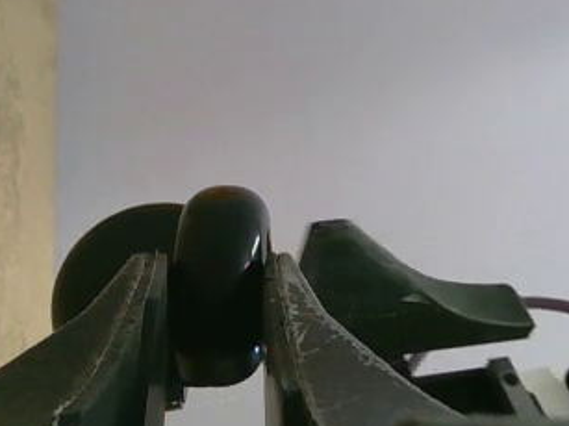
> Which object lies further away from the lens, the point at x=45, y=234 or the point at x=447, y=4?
the point at x=447, y=4
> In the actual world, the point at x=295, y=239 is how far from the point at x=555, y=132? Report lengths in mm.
313 millimetres
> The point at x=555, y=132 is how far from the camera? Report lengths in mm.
807 millimetres
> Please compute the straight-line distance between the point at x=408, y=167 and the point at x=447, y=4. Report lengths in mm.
193 millimetres
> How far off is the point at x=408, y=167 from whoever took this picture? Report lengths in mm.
788 millimetres
